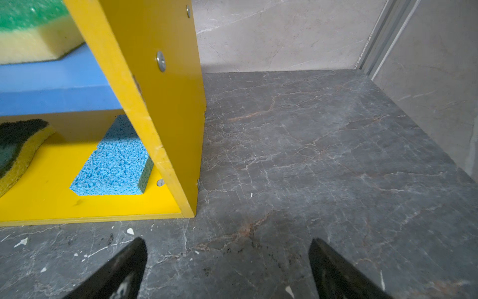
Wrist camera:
The fingertips will meet the scourer at 40,33 after a gripper-frame move of 9.5 cm to the left, 9.9 cm up and 4.2 cm forward.
Seen from the wrist camera, the bottom board at 40,200 is offset from the fingertips by 21.3 cm to the left.
The blue sponge at 115,172 lies roughly 16.3 cm from the fingertips.
From where the picture was taken, the bottom board at 40,200 is about 19.1 cm away.
